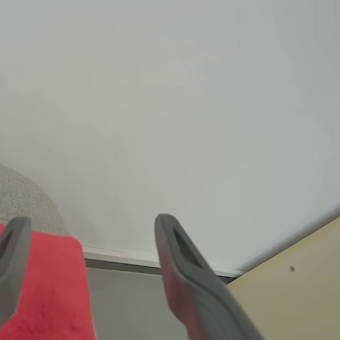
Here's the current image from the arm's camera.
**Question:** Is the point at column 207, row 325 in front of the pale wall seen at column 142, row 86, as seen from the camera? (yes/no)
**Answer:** yes

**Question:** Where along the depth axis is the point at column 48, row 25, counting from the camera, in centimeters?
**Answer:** Roughly 30.3 centimeters from the viewpoint.

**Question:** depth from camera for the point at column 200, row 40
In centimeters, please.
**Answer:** It's 37.1 centimeters away.

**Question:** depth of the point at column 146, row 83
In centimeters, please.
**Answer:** Maybe 37.8 centimeters.

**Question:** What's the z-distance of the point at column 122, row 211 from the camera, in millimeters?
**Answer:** The depth is 503 millimeters.

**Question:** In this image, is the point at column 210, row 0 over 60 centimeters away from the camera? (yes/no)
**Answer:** no

